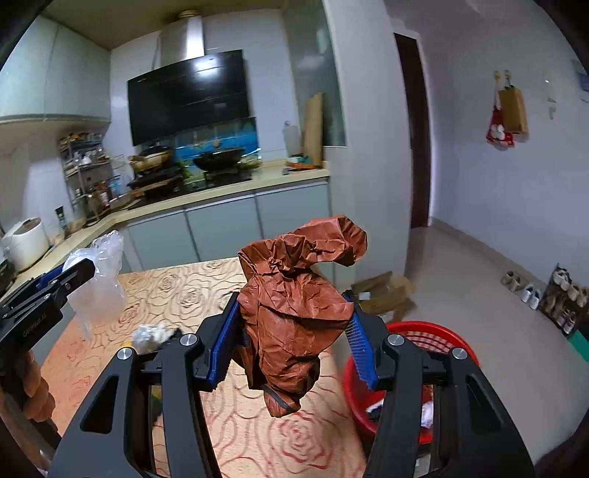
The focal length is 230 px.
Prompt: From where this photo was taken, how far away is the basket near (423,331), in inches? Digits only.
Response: 12.1

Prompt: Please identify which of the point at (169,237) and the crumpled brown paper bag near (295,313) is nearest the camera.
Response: crumpled brown paper bag near (295,313)

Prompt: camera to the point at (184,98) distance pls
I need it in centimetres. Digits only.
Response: 113.9

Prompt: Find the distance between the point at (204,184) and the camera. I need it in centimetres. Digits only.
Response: 119.3

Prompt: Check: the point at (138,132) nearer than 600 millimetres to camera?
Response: no

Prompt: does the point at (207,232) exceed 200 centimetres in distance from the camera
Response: no

